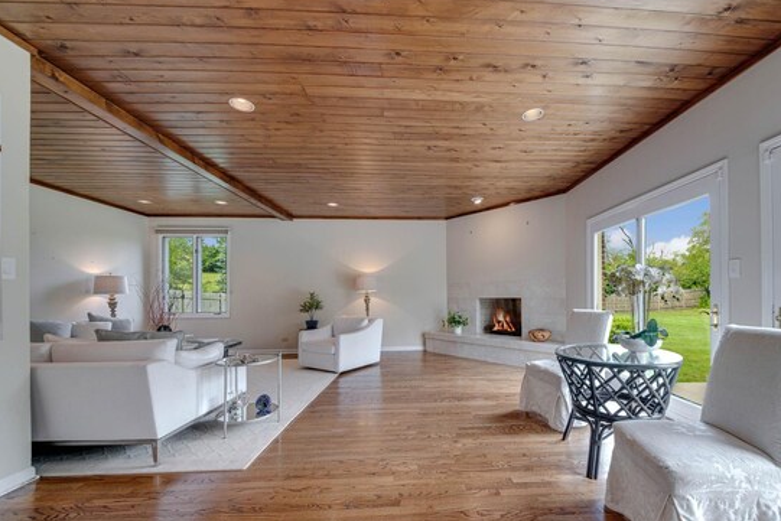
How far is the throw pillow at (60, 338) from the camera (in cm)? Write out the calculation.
Opposite edges: (43, 336), (74, 340)
Physical size ≈ 23.0 cm
Size in pixels = √((74 - 43)² + (340 - 336)²) = 31 px
Focal length ≈ 360 px
Distance = focal length × physical size / size in pixels = 360 × 23.0 / 31 = 267.1 cm
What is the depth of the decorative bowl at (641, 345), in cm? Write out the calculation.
Opposite edges: (617, 340), (661, 344)
Physical size ≈ 29.3 cm
Size in pixels = √((661 - 617)² + (344 - 340)²) = 44 px
Distance = focal length × physical size / size in pixels = 360 × 29.3 / 44 = 239.7 cm
